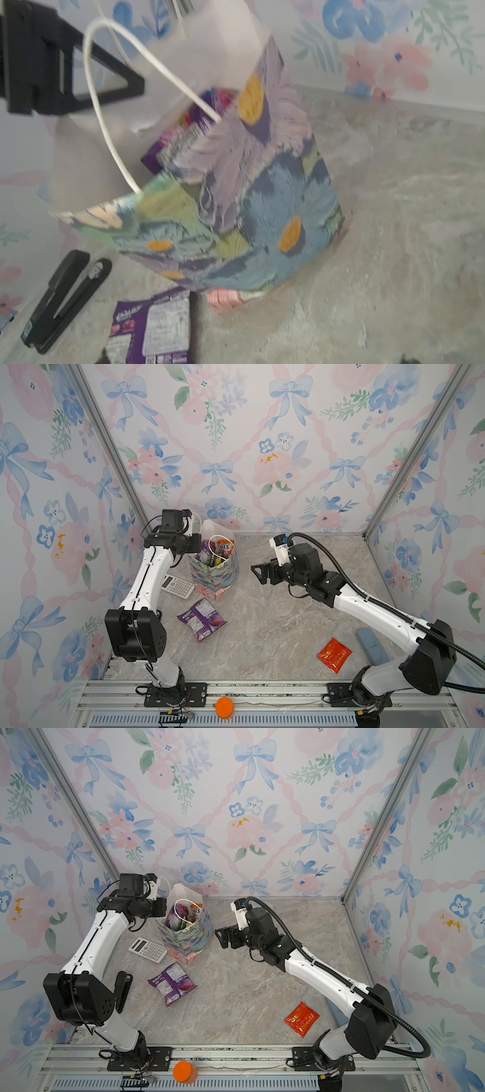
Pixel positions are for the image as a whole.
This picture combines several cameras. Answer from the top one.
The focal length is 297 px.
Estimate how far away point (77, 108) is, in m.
0.239
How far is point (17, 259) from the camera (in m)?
0.567
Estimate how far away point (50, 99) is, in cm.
22.2
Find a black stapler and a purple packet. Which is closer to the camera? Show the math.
Black stapler: at (66, 298), depth ≈ 47.1 cm
Purple packet: at (154, 354), depth ≈ 36.3 cm
Comparison: 36.3 < 47.1
Closer to the camera: purple packet
